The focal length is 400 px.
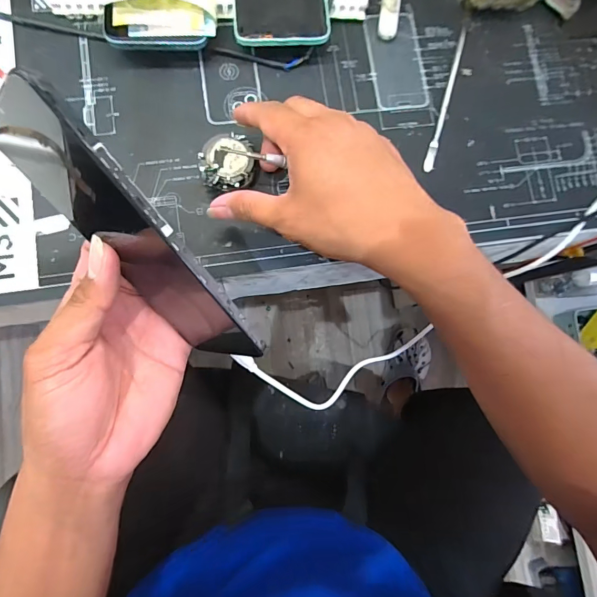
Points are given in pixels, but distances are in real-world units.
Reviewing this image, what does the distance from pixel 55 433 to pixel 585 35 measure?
0.517 m

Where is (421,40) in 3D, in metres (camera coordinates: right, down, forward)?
(0.107, -0.226, 0.347)

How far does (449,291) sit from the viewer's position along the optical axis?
0.227m

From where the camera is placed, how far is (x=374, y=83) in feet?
1.118

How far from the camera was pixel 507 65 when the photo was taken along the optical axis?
35.2cm

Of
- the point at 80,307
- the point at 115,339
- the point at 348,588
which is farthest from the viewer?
the point at 348,588

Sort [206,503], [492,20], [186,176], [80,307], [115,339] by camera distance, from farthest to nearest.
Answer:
[206,503]
[492,20]
[186,176]
[115,339]
[80,307]

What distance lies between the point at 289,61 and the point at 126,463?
32.6 centimetres

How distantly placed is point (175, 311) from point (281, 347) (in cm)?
84.0

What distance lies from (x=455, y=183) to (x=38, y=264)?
1.111 ft

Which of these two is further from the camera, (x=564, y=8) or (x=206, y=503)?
(x=206, y=503)

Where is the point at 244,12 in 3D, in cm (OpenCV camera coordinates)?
(-4.2, -22.6, 31.3)

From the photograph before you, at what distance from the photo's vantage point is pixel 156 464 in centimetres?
46.5

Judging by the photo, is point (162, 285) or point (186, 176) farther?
point (186, 176)

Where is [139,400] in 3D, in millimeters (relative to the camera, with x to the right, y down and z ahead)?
(-95, 60, 235)

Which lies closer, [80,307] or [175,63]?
[80,307]

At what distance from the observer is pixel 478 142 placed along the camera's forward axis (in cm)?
34.3

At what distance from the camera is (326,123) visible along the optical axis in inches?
9.23

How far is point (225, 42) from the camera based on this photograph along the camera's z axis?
329mm

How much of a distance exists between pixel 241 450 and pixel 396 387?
2.079ft

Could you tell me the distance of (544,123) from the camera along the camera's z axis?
1.145 feet

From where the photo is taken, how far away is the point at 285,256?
31.5 centimetres

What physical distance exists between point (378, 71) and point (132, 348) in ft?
0.986
